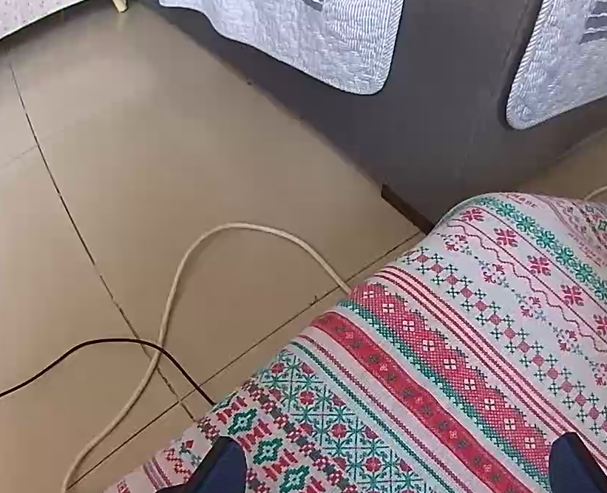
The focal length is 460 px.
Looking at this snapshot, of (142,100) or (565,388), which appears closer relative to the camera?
(565,388)

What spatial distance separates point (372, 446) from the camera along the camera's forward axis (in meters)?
0.19

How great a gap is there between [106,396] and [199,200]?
29.7cm

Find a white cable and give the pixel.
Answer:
(165,317)

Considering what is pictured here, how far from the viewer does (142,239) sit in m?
0.60

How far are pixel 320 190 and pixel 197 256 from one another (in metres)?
0.20

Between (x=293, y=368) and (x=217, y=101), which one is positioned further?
(x=217, y=101)

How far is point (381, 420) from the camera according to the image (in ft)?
0.65

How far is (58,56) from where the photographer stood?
97.6 centimetres

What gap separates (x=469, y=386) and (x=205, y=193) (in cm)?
51.9

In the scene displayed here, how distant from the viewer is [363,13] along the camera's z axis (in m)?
0.46

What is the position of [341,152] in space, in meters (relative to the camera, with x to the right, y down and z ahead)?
(0.055, -0.148, 0.706)

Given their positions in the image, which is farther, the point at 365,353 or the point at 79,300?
the point at 79,300

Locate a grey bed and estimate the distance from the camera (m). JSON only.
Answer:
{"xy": [444, 21], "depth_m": 0.396}

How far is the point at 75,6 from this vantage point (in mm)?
1192

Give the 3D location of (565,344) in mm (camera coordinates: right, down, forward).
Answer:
(147, 53, 223)

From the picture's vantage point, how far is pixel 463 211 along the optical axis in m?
0.29

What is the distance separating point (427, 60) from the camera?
44.1 cm

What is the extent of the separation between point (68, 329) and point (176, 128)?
0.39 meters
